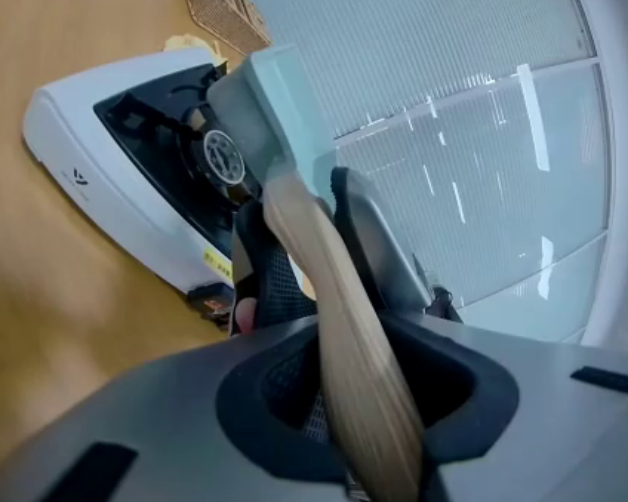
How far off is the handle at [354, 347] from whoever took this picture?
Approx. 0.077 m.
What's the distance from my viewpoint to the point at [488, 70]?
Approx. 0.497 m.
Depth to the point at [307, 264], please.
Approx. 0.096 m.
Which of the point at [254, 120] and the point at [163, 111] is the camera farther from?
The point at [163, 111].
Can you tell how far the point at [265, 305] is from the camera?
Approx. 0.097 m.
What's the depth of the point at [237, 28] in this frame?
Approx. 0.368 m.
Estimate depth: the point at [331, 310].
Approx. 0.085 m.
